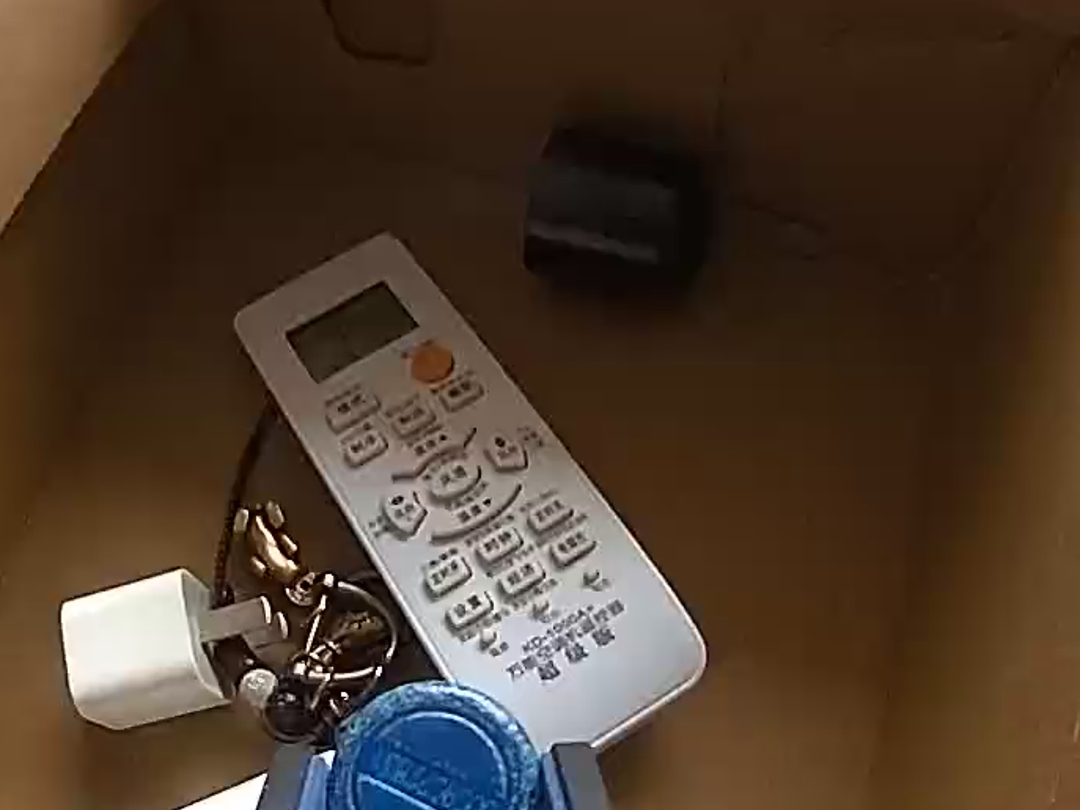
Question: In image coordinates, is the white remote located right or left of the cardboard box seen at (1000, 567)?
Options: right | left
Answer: left

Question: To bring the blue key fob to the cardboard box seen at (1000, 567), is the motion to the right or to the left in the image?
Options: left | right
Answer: right

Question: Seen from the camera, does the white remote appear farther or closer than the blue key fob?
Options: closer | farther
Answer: farther

